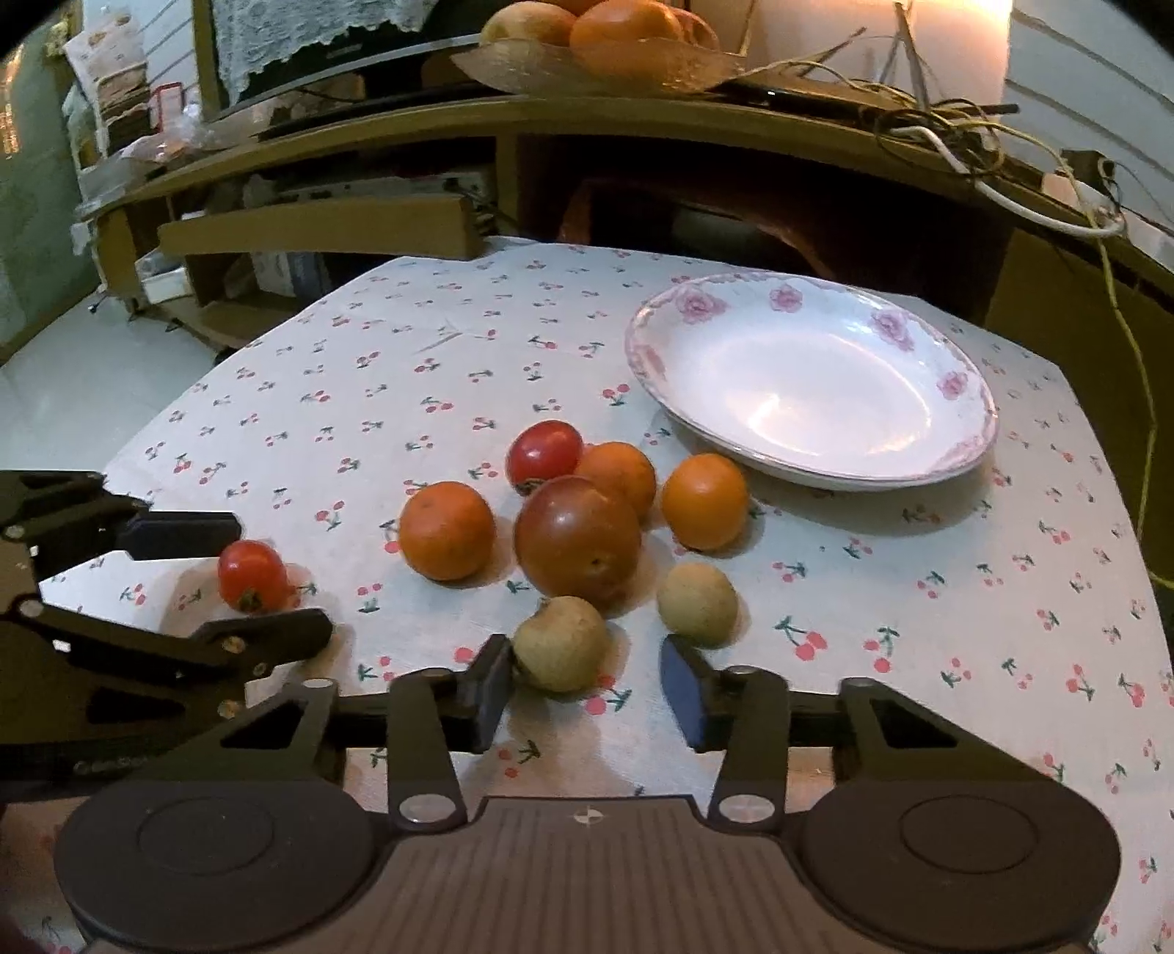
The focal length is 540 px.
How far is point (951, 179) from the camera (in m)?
0.251
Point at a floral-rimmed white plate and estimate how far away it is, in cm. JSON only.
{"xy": [821, 382], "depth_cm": 25.6}
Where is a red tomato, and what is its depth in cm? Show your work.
Location: (548, 452)
Endpoints: (506, 472), (580, 435)
Size in pixels = √((580 − 506)² + (472 − 435)²) = 83 px
Real size ≈ 3.2 cm
Distance from the camera = focal length × real size / size in pixels = 540 × 3.2 / 83 = 20.8 cm
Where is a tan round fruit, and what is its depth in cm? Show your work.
Location: (695, 597)
Endpoints: (661, 585), (736, 619)
Size in pixels = √((736 − 661)² + (619 − 585)²) = 82 px
Real size ≈ 2.6 cm
Distance from the camera = focal length × real size / size in pixels = 540 × 2.6 / 82 = 17.1 cm
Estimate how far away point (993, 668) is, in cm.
14.8
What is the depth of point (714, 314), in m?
0.283
